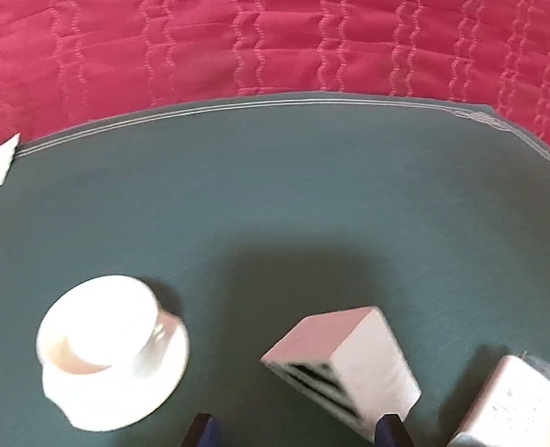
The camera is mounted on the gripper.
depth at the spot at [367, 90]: 461 mm.
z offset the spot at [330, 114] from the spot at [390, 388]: 266 mm.
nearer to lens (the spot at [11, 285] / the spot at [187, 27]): The spot at [11, 285].
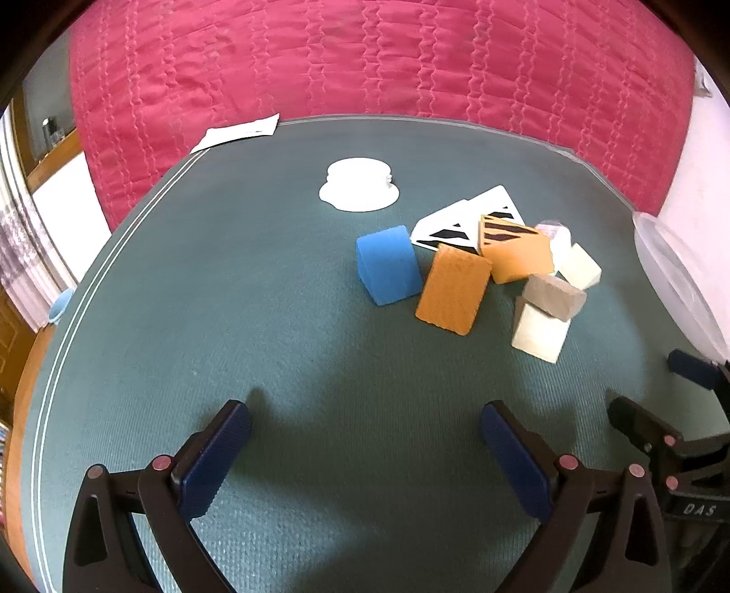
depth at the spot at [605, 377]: 121 mm.
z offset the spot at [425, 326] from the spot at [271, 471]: 44 mm.
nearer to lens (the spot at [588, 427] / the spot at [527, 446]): The spot at [527, 446].
